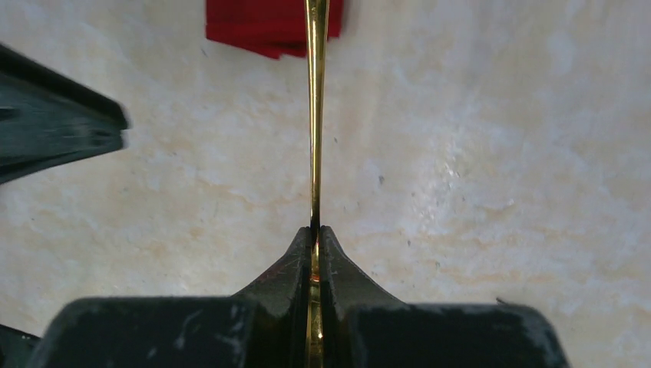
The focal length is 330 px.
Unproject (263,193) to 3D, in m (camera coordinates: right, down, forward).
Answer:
(-0.050, 0.006, 0.267)

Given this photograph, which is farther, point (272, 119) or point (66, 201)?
point (66, 201)

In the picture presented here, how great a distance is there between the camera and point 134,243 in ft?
1.016

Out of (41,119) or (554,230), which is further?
(554,230)

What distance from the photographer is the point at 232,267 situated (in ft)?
0.983

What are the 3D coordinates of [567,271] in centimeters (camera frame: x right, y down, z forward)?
(18.2, 6.4, 24.6)

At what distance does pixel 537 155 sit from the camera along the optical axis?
8.69 inches

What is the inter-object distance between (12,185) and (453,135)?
0.394 meters

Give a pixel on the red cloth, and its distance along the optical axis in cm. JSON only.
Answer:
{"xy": [269, 23], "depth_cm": 20.6}

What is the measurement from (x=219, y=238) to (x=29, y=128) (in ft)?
0.600

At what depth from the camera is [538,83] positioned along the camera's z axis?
205 mm

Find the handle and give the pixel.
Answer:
(315, 115)

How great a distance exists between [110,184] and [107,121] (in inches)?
7.12

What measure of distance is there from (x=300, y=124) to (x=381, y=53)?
0.242 feet

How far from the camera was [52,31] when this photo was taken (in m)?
0.248

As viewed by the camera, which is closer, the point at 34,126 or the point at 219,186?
the point at 34,126

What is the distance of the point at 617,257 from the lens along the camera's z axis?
0.774 ft

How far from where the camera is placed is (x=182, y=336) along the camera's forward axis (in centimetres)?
3.1

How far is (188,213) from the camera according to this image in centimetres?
28.7
